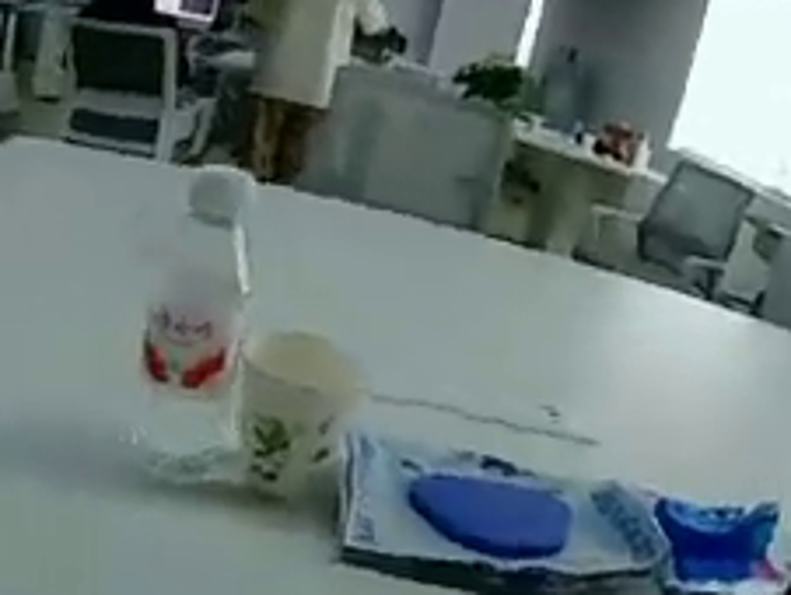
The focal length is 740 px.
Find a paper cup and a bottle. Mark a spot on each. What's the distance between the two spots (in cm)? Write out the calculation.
Paper cup: at (299, 376), depth ≈ 43.0 cm
Bottle: at (197, 313), depth ≈ 37.1 cm
Offset across the image ≈ 6.0 cm
Depth offset = 43.0 - 37.1 = 5.9 cm
Straight-line distance = sqrt(offset across the image^2 + depth offset^2) = sqrt(6.0^2 + 5.9^2) = 8.4 cm
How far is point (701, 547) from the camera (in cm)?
45.6
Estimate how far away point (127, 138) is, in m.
2.58
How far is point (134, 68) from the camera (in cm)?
247.7
